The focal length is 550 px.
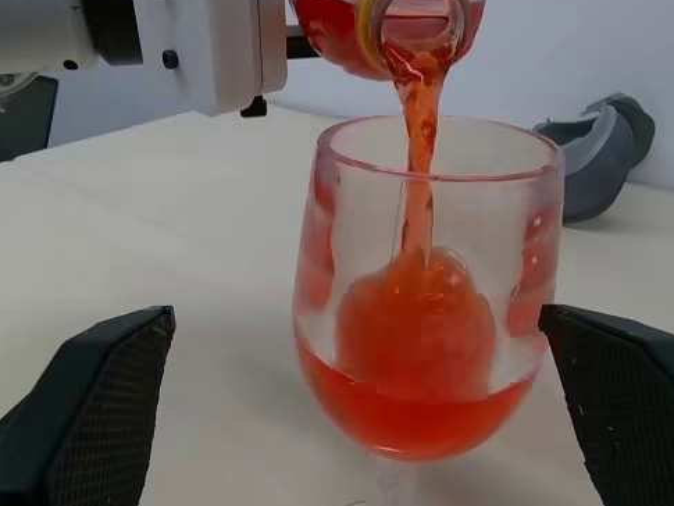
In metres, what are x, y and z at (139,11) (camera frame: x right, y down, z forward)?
(-0.061, -0.074, 0.165)

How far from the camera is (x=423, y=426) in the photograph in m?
0.141

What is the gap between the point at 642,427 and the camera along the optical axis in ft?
0.246

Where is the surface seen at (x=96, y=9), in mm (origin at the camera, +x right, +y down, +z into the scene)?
(-87, -88, 193)

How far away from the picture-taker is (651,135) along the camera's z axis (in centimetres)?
57.3

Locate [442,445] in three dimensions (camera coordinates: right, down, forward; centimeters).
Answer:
(2.8, 5.2, 14.6)

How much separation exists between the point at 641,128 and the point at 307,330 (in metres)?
0.532

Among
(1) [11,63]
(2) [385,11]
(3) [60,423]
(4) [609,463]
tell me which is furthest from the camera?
(1) [11,63]

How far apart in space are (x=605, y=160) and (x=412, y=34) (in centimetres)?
39.9

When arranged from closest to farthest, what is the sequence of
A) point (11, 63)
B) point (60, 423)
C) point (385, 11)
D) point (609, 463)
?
point (60, 423) < point (609, 463) < point (385, 11) < point (11, 63)

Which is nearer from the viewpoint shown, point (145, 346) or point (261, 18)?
point (145, 346)

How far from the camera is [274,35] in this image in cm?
16.1

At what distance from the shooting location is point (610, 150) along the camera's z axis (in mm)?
480

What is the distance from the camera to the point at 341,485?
0.257 metres

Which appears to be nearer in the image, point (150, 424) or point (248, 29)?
point (150, 424)

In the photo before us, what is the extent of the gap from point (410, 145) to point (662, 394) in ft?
0.321

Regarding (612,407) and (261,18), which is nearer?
(612,407)

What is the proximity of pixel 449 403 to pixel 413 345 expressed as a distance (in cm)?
1.8

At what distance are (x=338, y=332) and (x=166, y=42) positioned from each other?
0.100m

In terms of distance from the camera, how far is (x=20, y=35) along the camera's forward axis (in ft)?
0.631

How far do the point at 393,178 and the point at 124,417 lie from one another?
81mm

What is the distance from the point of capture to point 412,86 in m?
0.146

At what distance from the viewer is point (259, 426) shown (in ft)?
0.943
